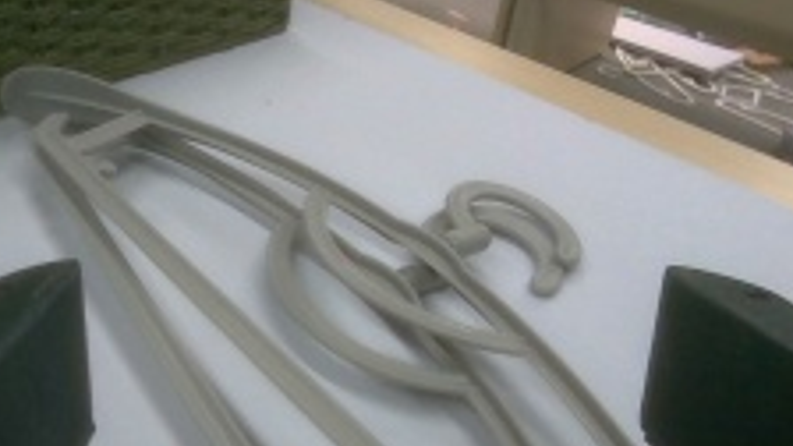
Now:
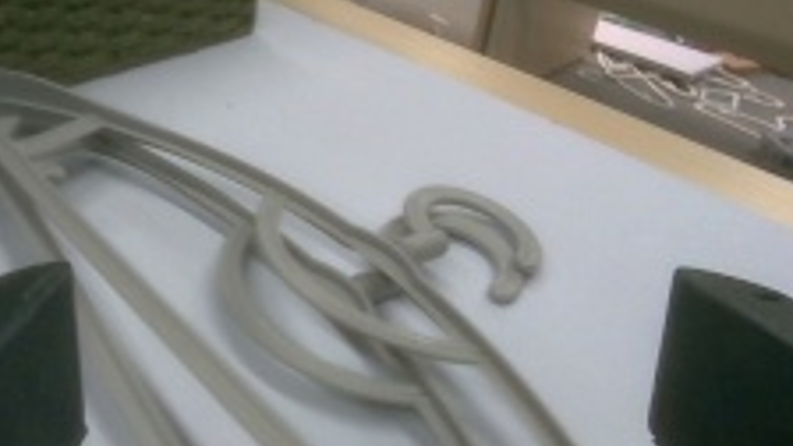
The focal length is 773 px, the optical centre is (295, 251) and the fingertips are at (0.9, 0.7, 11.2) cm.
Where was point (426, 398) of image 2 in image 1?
[475, 387]
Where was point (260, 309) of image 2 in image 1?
[309, 301]
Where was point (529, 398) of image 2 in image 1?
[576, 387]
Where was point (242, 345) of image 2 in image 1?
[294, 335]
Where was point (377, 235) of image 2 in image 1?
[420, 228]
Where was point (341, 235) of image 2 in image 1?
[385, 229]
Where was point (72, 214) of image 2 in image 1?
[126, 207]
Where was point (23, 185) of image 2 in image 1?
[75, 180]
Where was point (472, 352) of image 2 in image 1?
[518, 342]
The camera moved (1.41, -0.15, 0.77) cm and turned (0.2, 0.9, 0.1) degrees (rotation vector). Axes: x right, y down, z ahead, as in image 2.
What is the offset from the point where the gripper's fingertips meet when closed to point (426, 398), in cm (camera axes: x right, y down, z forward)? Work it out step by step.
Match in image 1: (475, 387)
Lens distortion: small
Without the rotation = (475, 387) rotated by (-0.2, -0.9, -0.1) degrees = (463, 389)
Parallax in x = 463 − 426 = 37 px
Pixels from centre = 463 − 295 = 168 px
Depth = (focal length × move right − pixels from centre × move ahead) ÷ parallax = (773 × 1.41 − 168 × 0.77) ÷ 37 = (1089.93 − 129.36) ÷ 37 = 960.57 ÷ 37 = 26.0 cm
Right of the camera = (x − centre x) × depth ÷ focal length = (426 − 295) × 26.0 ÷ 773 = 4.4 cm
Down from the camera = (y − centre y) × depth ÷ focal length = (398 − 251) × 26.0 ÷ 773 = 4.9 cm
From the fingertips = (right, down, depth) − fingertips = (4.4, 4.9, 26.0) − (0.9, 0.7, 11.2) = (3.5, 4.2, 14.8) cm
Is that point where the fingertips would close? no
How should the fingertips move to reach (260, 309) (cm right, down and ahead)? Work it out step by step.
Match in image 1: (309, 301)
Lens distortion: small
Without the rotation = (309, 301) rotated by (-0.2, -0.9, -0.1) degrees = (297, 304)
Parallax in x = 297 − 260 = 37 px
Pixels from centre = 297 − 295 = 2 px
Depth = (focal length × move right − pixels from centre × move ahead) ÷ parallax = (773 × 1.41 − 2 × 0.77) ÷ 37 = (1089.93 − 1.54) ÷ 37 = 1088.39 ÷ 37 = 29.4 cm
Right of the camera = (x − centre x) × depth ÷ focal length = (260 − 295) × 29.4 ÷ 773 = -1.3 cm
Down from the camera = (y − centre y) × depth ÷ focal length = (309 − 251) × 29.4 ÷ 773 = 2.2 cm
From the fingertips = (right, down, depth) − fingertips = (-1.3, 2.2, 29.4) − (0.9, 0.7, 11.2) = (-2.2, 1.5, 18.2) cm
Is that point where the fingertips would close? no
